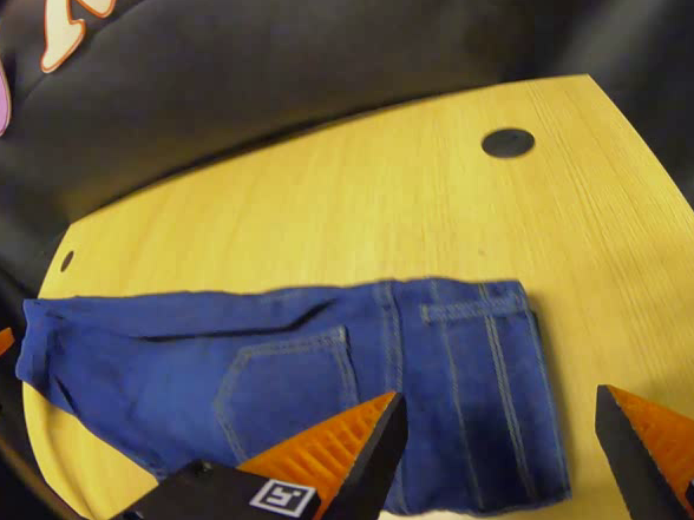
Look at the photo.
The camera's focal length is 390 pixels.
| d(the surface at (x=289, y=262), the surface at (x=616, y=159)) | 0.340 metres |
| farther one between the surface at (x=289, y=262) and the surface at (x=523, y=241) | the surface at (x=289, y=262) |
| real distance the surface at (x=262, y=34) to the surface at (x=523, y=241) | 0.411 metres |
| the surface at (x=591, y=18) depth | 0.309 metres |
| proximity winner the surface at (x=616, y=159) vs the surface at (x=262, y=34) | the surface at (x=616, y=159) |
